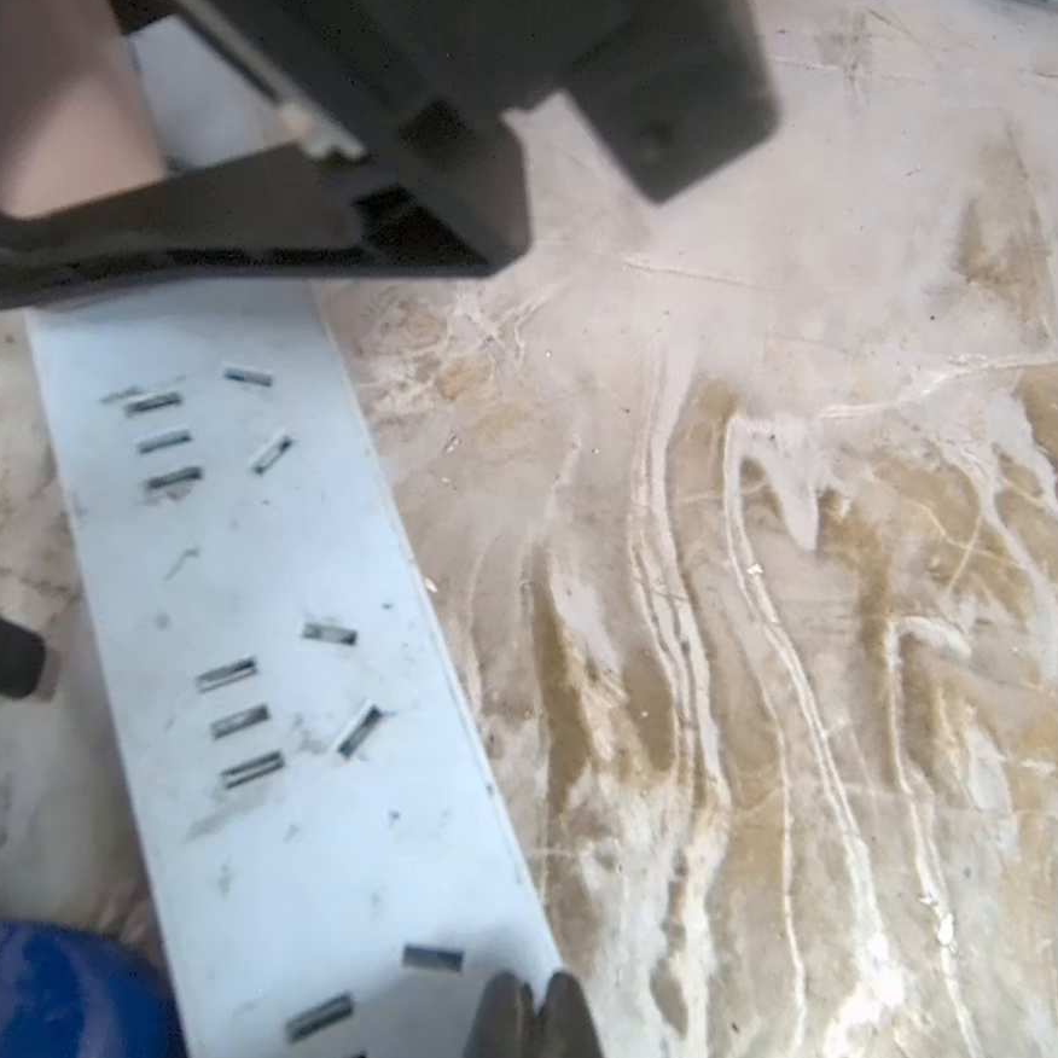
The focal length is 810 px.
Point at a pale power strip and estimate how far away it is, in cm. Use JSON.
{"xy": [273, 615], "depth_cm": 11.4}
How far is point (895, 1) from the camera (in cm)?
22.9
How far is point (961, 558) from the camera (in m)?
0.162
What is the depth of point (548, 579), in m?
0.149
